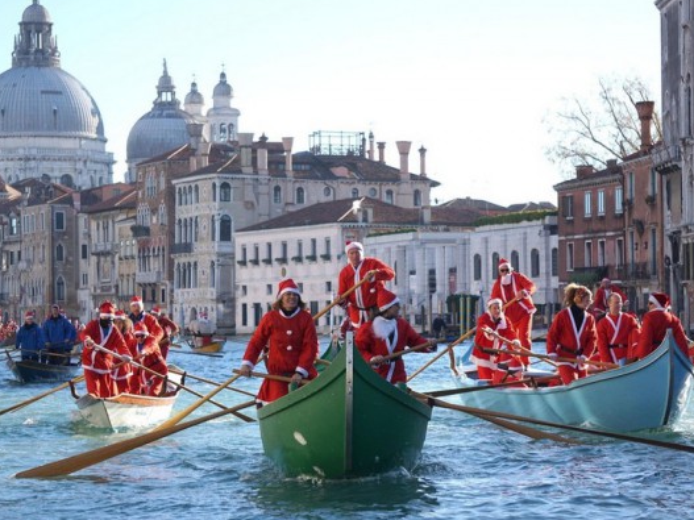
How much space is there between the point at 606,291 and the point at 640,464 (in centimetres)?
1030

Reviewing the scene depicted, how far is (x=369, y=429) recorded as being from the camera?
1730 cm

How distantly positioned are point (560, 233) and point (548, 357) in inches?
2072

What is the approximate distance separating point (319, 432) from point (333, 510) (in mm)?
720

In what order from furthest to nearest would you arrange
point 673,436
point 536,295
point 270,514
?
point 536,295 > point 673,436 > point 270,514

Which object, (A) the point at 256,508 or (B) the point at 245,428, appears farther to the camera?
(B) the point at 245,428

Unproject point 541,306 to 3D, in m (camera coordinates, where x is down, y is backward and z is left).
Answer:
(1.69, -76.05, -7.15)

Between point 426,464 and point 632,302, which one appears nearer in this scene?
point 426,464

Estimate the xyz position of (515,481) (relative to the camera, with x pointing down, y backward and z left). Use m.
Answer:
(2.03, -19.03, -1.55)

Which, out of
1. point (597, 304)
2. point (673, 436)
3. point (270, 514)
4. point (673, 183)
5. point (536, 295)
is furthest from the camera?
point (536, 295)

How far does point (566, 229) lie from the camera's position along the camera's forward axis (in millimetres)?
74287

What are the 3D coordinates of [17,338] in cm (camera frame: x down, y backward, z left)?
(153, -4024, 638)

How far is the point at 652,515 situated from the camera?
16687 millimetres

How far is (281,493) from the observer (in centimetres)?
1804

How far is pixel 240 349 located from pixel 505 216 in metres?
13.0

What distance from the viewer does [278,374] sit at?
18.4m

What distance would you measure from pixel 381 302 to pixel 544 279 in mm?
57981

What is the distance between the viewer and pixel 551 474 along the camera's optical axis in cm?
1942

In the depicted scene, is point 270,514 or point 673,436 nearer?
point 270,514

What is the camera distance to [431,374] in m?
43.9

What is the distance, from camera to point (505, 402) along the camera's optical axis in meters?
24.7

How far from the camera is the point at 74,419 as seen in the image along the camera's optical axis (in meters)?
26.2

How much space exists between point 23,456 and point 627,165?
4787 centimetres
